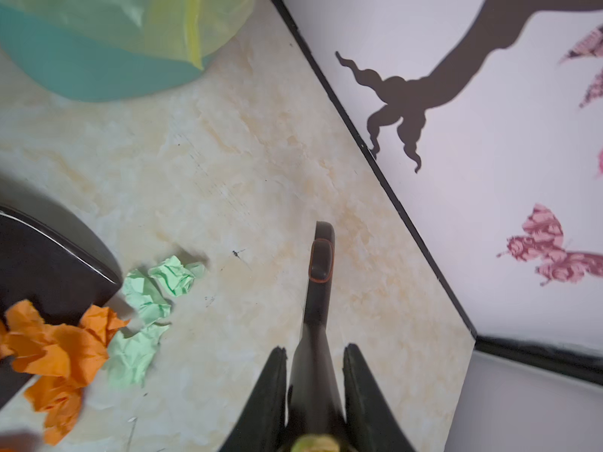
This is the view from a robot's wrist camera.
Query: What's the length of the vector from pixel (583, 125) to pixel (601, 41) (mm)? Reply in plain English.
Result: The straight-line distance between pixel (583, 125) and pixel (601, 41) is 90 mm.
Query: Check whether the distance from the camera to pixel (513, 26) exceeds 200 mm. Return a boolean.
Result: True
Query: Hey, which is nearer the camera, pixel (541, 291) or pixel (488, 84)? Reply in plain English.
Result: Between pixel (488, 84) and pixel (541, 291), the nearer to the camera turns out to be pixel (488, 84).
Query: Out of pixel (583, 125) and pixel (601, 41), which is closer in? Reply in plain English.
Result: Between pixel (583, 125) and pixel (601, 41), the lens is nearest to pixel (601, 41).
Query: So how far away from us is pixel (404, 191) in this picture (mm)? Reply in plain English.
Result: Relative to the camera, pixel (404, 191) sits at a depth of 530 mm.
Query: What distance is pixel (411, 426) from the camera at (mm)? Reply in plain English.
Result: Measured from the camera, pixel (411, 426) is 471 mm away.
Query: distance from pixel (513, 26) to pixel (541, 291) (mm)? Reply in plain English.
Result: distance from pixel (513, 26) to pixel (541, 291) is roughly 462 mm
